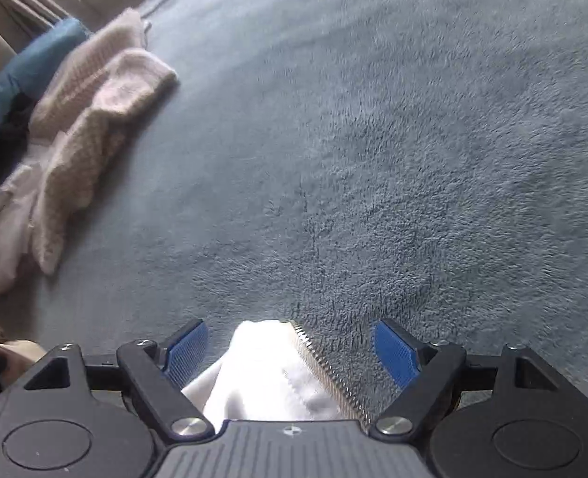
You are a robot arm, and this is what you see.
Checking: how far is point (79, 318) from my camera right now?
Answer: 11.5 inches
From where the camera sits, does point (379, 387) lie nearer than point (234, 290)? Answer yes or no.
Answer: yes
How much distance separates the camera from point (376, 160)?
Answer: 8.4 inches
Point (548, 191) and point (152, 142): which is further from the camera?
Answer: point (152, 142)
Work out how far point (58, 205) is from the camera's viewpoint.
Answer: 13.5 inches
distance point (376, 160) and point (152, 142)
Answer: 9.5 inches
